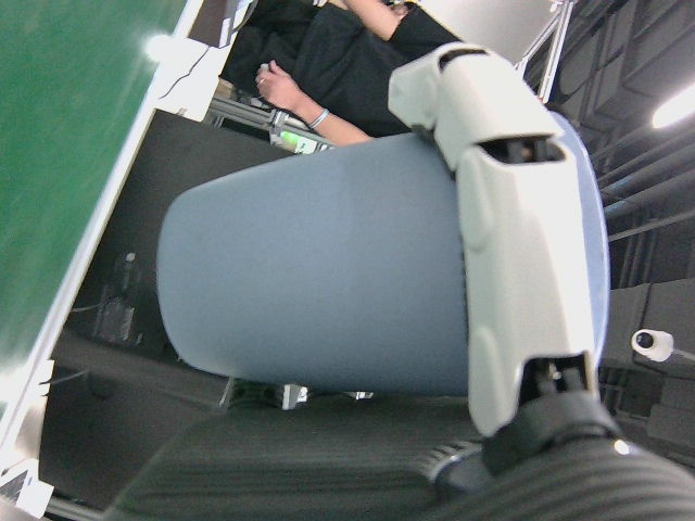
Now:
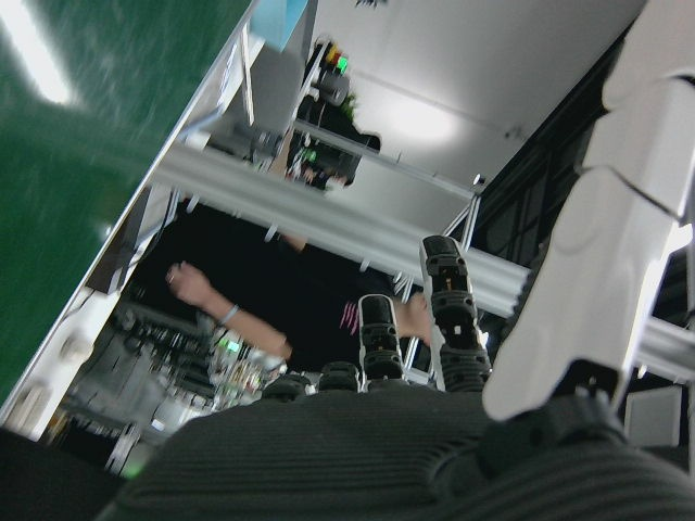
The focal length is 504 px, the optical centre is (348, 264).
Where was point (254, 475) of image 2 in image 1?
on the gripper
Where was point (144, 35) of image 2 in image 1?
out of view
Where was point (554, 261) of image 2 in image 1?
on the gripper
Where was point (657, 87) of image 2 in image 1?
moved
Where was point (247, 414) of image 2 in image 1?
on the gripper
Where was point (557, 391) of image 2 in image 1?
on the gripper
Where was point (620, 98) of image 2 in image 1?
moved
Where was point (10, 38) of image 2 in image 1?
out of view
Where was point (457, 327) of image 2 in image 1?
moved
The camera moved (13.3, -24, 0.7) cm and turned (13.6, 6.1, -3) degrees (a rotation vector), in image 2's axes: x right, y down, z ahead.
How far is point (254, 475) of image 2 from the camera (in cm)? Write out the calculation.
Match in image 1: it moves with the camera, so can't triangulate
Estimated depth ≈ 7.9 cm
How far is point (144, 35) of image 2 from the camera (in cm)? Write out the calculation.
Match in image 1: out of view, so can't triangulate
Estimated depth ≈ 31.4 cm
